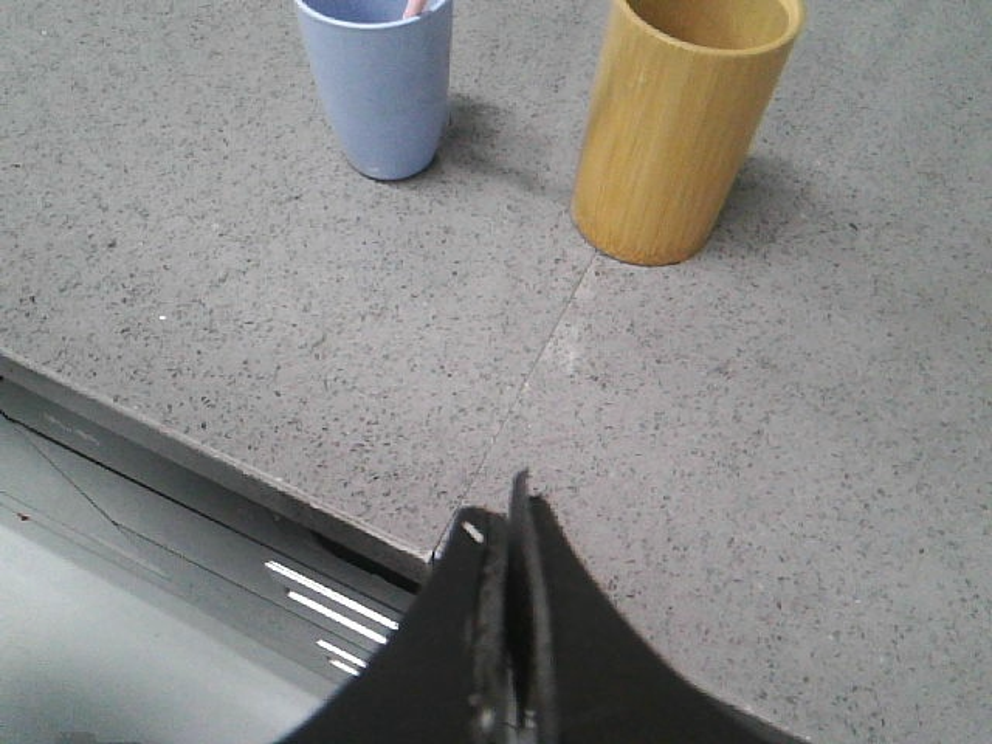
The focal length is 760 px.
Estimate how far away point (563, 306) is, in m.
0.397
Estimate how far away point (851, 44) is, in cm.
53.6
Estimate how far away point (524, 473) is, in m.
0.329
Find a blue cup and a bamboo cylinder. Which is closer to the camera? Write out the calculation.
Blue cup: at (380, 65), depth ≈ 36.3 cm
Bamboo cylinder: at (687, 76), depth ≈ 31.5 cm
Compare the depths: 31.5 < 36.3
Closer: bamboo cylinder
